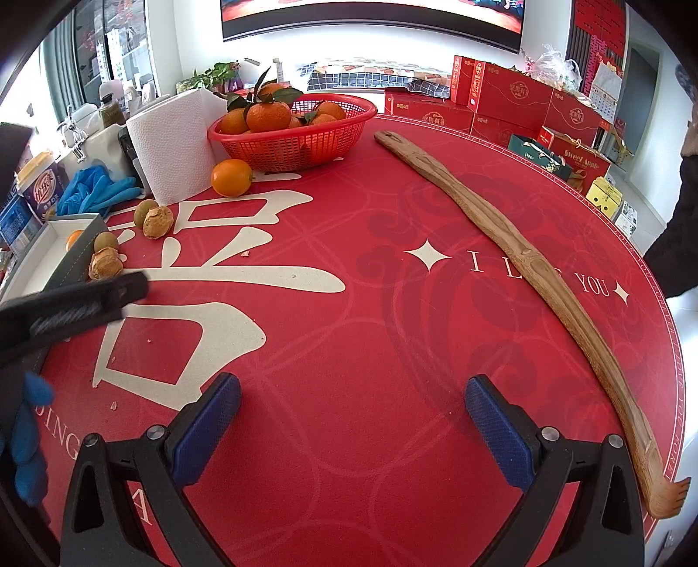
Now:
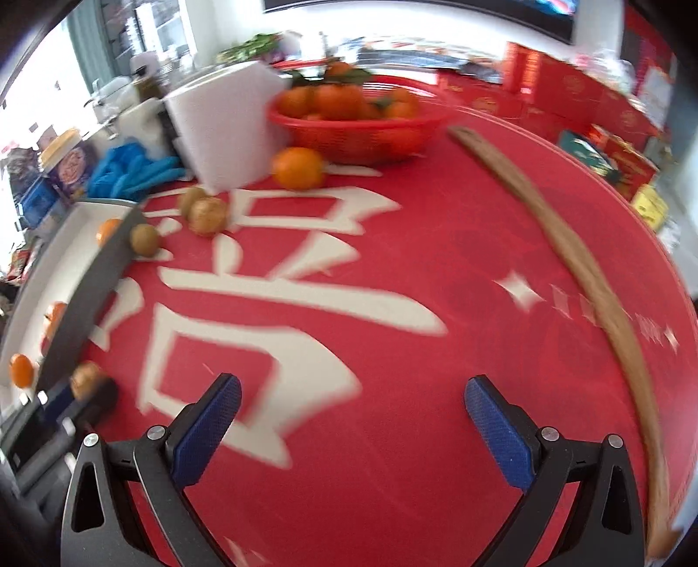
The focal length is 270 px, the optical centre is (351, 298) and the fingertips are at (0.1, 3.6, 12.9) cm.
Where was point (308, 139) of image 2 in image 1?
[241, 152]
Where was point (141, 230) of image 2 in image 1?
[103, 238]
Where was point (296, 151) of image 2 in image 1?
[228, 162]
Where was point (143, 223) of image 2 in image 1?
[104, 231]
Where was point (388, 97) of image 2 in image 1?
[314, 111]
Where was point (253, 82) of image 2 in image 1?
[199, 106]
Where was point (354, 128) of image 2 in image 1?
[274, 137]
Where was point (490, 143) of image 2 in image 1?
[411, 142]
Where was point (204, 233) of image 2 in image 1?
[152, 237]
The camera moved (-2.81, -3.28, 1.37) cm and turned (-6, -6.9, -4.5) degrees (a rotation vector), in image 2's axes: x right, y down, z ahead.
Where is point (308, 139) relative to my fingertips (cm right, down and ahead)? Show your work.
Match in image 1: (241, 152)
Lens distortion: too large to triangulate
Depth ≈ 17.0 cm
Right of the camera ≈ -3.2 cm
Down from the camera ≈ -11.6 cm
From the fingertips = (right, down, depth) - fingertips = (-3.2, -11.6, 17.0) - (0.1, 3.6, 12.9) = (-3.3, -15.2, 4.1) cm
Between the fingers? no
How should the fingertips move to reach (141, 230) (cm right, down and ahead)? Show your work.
Match in image 1: (103, 238)
Lens distortion: too large to triangulate
Depth ≈ 15.1 cm
Right of the camera ≈ -15.7 cm
Down from the camera ≈ -5.1 cm
From the fingertips = (right, down, depth) - fingertips = (-15.7, -5.1, 15.1) - (0.1, 3.6, 12.9) = (-15.8, -8.7, 2.2) cm
Between the fingers? no
